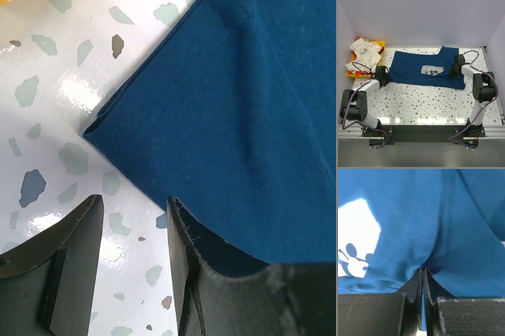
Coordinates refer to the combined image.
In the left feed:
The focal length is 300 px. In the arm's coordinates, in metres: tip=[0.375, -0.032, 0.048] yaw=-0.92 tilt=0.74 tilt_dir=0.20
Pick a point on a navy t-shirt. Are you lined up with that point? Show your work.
Navy t-shirt: at (269, 80)
Spot straight below the gripper: (112, 182)
Gap right in the image ≈ 0.115 m
Gap up in the image ≈ 0.063 m
Image right, in the arm's axes = (cos(yaw), sin(yaw)) = (cos(-0.92), sin(-0.92)) = (0.606, -0.796)
Image up, in the arm's axes = (-sin(yaw), cos(yaw)) = (0.796, 0.606)
Move = gap right * image right + gap up * image up = 0.115 * (0.606, -0.796) + 0.063 * (0.796, 0.606) = (0.120, -0.053) m
Goal = tip + move = (0.375, -0.032) + (0.120, -0.053) = (0.495, -0.085) m
Length of the move = sqrt(0.120^2 + (-0.053)^2) = 0.131 m
Lined up (within 0.02 m)? 0.131 >= 0.02, so no
